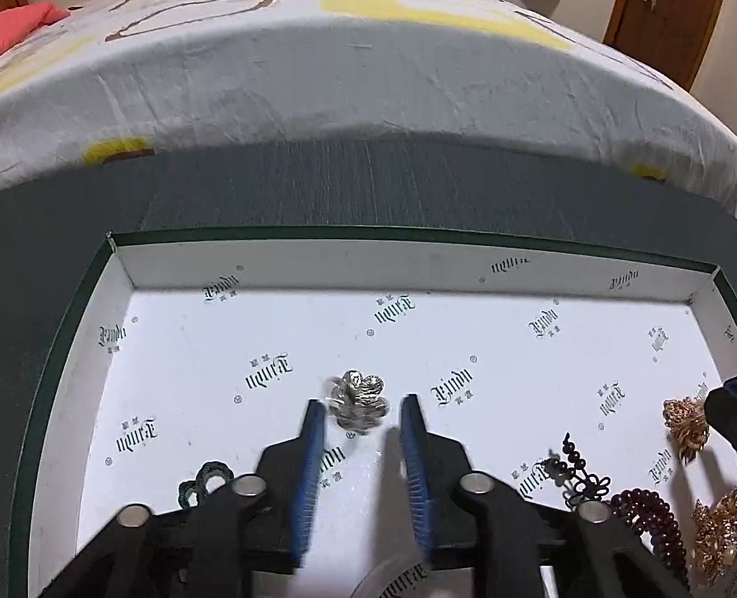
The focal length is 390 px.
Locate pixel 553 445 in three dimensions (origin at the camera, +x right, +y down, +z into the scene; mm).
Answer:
(73, 57, 133)

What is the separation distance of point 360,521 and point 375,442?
29 mm

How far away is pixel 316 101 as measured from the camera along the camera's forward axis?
29.1cm

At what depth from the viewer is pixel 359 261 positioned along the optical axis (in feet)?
0.525

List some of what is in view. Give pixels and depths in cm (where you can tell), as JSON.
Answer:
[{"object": "bed", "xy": [359, 68], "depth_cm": 27.9}, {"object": "shallow white-lined box", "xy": [295, 258], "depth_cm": 15.7}, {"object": "dark red bead bracelet", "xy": [651, 518]}, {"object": "green ornament", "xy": [203, 480], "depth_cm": 11.1}]

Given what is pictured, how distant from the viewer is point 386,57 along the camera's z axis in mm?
275

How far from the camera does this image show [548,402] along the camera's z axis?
14.4cm

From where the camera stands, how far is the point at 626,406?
0.144 m

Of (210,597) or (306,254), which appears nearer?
(210,597)

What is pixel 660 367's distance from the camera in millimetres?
158

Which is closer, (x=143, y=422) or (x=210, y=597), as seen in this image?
(x=210, y=597)

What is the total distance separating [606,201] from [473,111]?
0.455 feet

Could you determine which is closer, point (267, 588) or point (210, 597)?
point (210, 597)

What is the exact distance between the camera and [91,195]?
0.236 metres

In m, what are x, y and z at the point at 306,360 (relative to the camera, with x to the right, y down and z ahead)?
(-0.024, 0.024, 0.149)

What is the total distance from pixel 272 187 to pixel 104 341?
151 millimetres

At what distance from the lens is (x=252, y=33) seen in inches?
10.01

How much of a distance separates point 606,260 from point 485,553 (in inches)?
6.18
